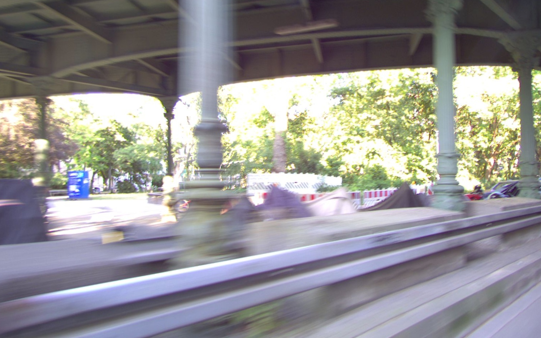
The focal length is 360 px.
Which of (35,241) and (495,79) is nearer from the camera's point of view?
(35,241)

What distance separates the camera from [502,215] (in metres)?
5.17

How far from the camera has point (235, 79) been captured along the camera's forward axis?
108 inches

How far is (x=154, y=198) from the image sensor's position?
21.4 meters

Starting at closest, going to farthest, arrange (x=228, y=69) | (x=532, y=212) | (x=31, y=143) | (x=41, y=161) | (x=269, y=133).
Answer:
(x=228, y=69)
(x=532, y=212)
(x=41, y=161)
(x=269, y=133)
(x=31, y=143)

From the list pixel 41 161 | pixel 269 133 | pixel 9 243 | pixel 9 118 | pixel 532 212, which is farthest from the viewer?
pixel 9 118

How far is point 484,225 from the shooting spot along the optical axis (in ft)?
16.0

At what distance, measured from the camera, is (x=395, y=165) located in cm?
2591

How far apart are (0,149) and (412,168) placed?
3109cm

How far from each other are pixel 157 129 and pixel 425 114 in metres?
32.5

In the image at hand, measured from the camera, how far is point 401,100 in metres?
29.9

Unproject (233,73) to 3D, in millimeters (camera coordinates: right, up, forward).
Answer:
(-277, 697, 2718)

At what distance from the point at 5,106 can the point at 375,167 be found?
25.3 metres

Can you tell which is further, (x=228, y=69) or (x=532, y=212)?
(x=532, y=212)

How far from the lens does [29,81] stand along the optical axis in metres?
11.3

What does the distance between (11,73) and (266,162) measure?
39.0ft

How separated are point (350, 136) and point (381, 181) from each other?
3455 mm

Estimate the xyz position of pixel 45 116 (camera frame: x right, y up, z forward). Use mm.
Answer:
(-7078, 1604, 11309)

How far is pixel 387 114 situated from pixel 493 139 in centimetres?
1269

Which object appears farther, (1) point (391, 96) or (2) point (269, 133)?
(1) point (391, 96)

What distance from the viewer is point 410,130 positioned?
2829cm

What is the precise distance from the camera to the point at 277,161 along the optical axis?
1969cm

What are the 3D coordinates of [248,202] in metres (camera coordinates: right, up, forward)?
(-0.30, -0.45, 4.91)
